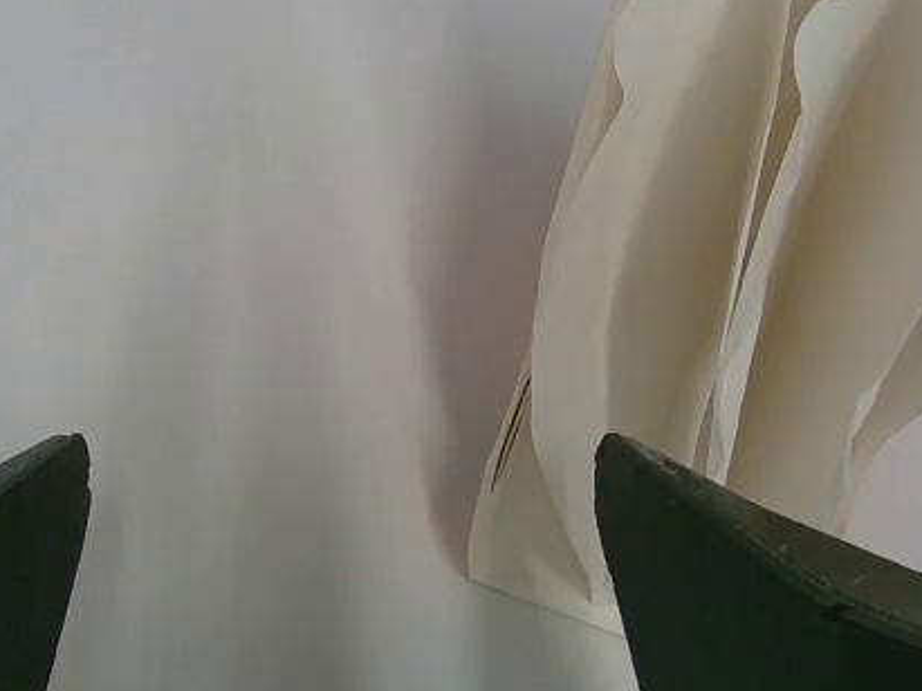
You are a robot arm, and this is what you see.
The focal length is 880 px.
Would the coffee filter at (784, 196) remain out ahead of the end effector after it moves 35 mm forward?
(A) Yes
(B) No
(B) No

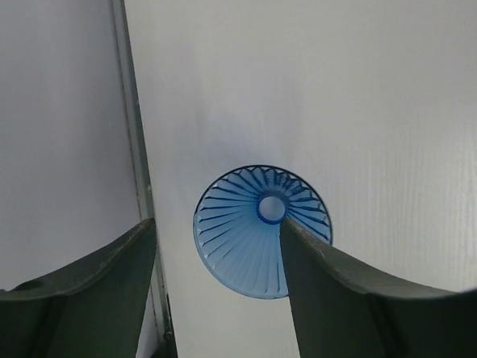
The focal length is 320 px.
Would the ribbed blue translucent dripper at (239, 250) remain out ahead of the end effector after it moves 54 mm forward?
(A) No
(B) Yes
(A) No

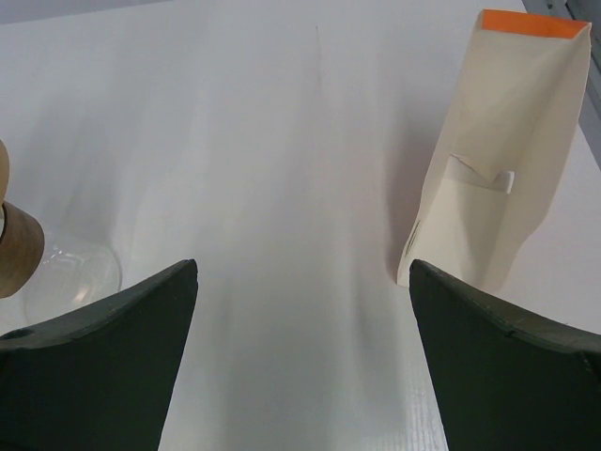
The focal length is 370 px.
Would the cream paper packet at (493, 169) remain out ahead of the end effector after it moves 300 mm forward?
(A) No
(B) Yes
(A) No

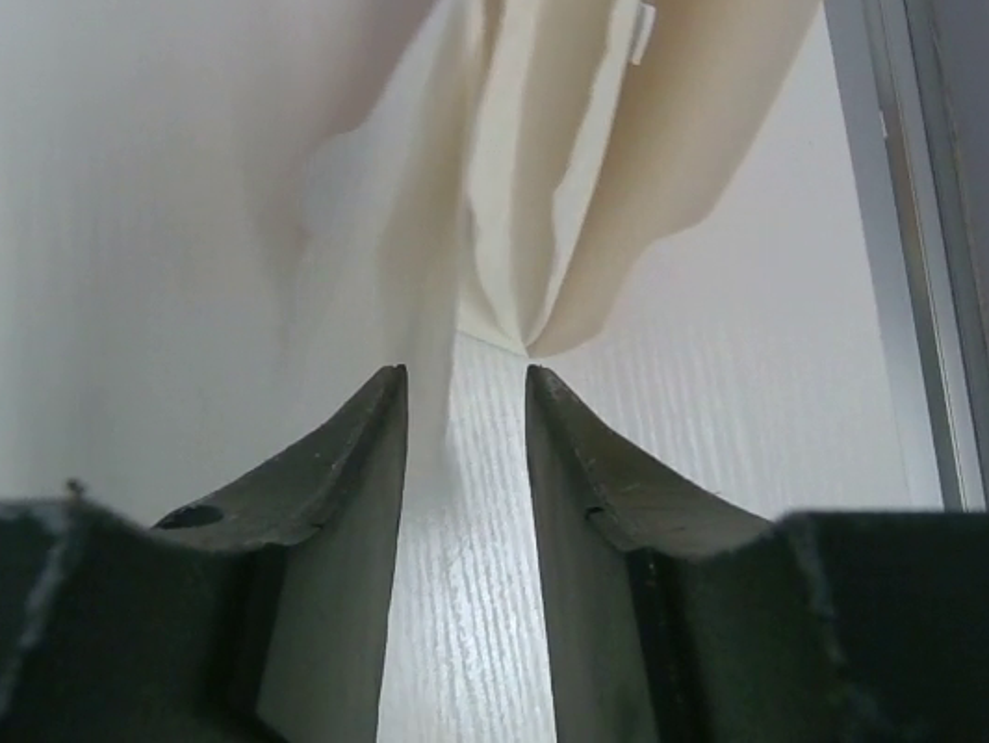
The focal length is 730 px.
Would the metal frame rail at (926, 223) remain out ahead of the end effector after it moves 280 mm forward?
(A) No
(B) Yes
(A) No

